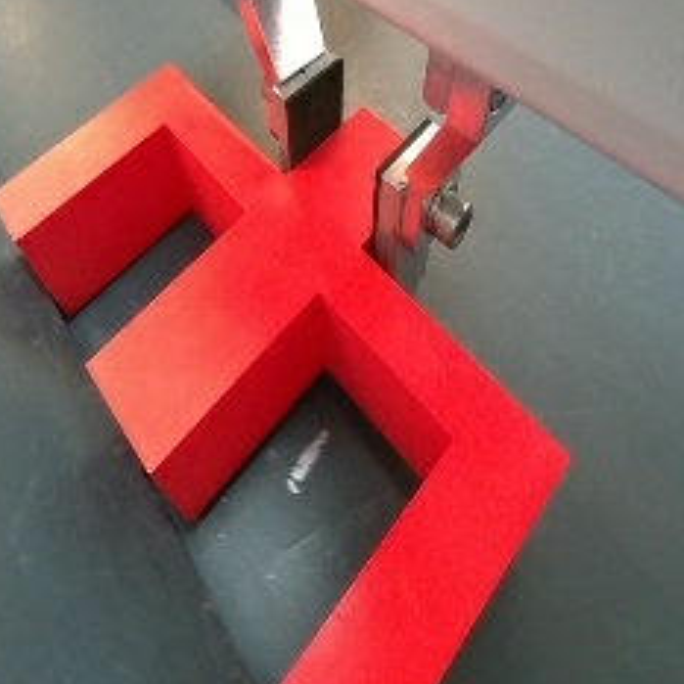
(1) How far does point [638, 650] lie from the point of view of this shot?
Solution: Approx. 0.121 m.
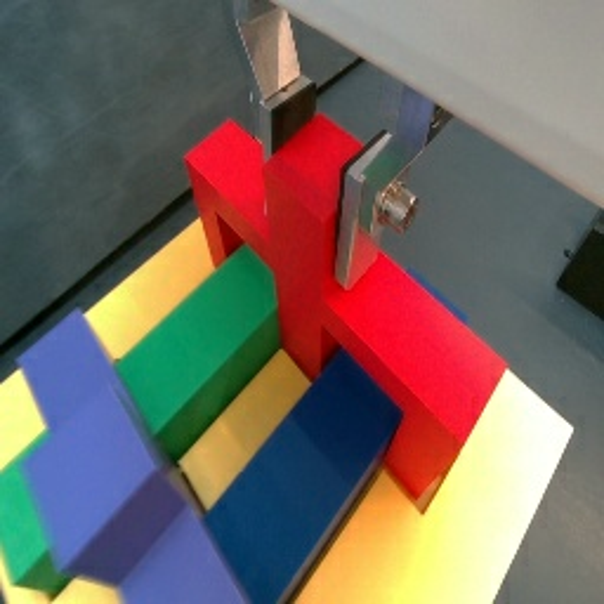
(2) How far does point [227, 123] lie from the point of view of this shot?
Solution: Approx. 0.190 m.
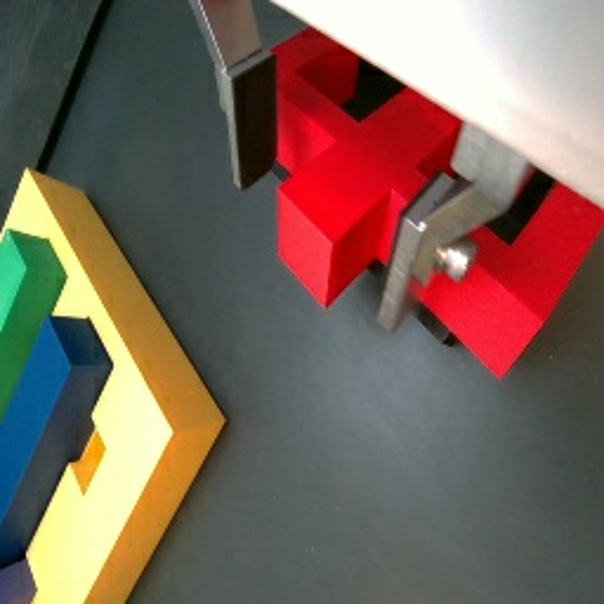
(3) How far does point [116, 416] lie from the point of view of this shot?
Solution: Approx. 0.235 m.
